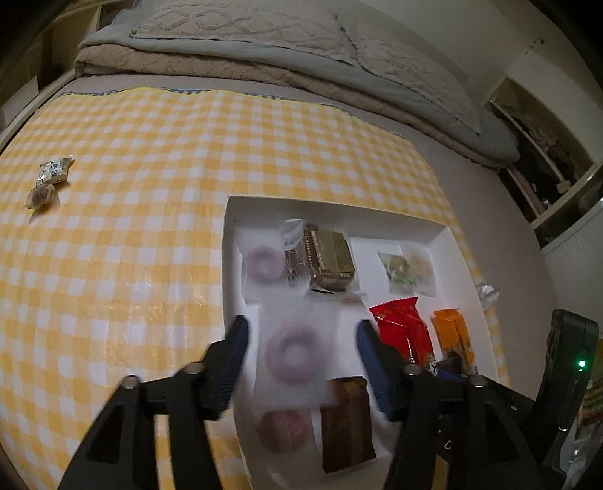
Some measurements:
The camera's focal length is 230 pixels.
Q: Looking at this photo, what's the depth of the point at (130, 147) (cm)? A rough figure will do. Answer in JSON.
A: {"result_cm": 25}
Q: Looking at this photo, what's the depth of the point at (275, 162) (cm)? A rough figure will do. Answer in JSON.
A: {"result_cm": 32}
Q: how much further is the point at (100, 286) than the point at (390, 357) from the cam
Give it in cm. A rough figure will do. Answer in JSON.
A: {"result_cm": 8}
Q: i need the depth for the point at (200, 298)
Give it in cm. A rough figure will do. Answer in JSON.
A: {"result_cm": 19}
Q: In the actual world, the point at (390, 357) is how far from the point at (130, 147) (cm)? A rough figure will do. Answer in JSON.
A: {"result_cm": 37}
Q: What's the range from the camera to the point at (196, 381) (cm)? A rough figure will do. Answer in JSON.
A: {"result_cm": 6}
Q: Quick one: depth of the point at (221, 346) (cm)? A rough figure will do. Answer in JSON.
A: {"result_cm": 8}
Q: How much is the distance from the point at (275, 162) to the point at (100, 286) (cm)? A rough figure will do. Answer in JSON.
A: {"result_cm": 27}
